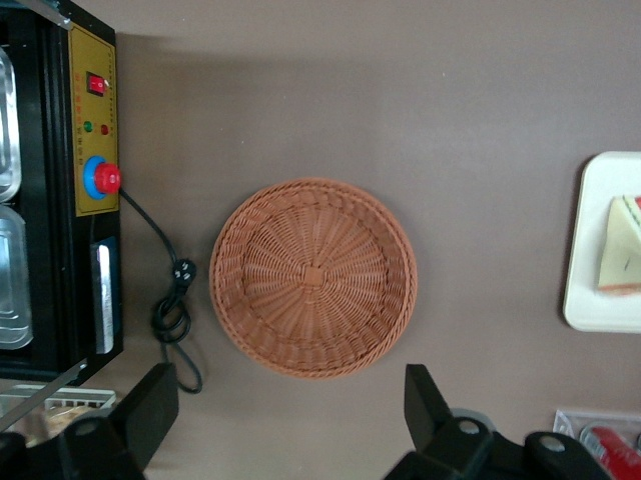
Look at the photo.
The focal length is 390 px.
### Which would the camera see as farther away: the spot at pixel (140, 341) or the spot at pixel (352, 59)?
the spot at pixel (140, 341)

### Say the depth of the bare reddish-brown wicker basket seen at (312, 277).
58.5 centimetres

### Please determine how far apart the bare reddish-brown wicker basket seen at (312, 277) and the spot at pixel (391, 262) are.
11.8 centimetres

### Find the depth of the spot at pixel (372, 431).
64.5 centimetres

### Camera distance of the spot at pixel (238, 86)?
55.8 centimetres

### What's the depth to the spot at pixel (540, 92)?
54.2 centimetres

